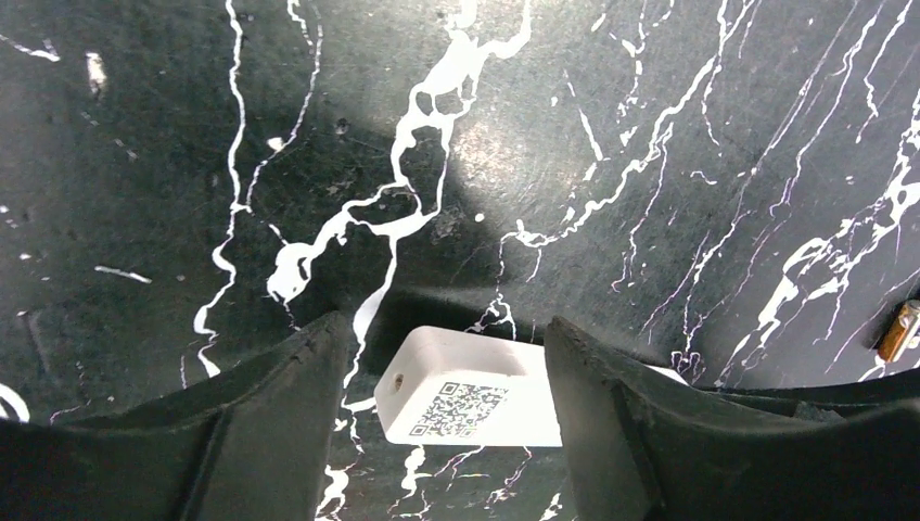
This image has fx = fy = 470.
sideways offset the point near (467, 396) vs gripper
Right: 0.007 meters.
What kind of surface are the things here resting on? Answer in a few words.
black marble-look surface with white veins
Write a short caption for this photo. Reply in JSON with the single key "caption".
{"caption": "Dark gripper fingers around a white object on a black, white-veined surface"}
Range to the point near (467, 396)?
0.147 meters.
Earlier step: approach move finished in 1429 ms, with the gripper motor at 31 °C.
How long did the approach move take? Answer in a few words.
1429 ms
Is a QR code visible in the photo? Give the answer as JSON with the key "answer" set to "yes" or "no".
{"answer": "yes"}
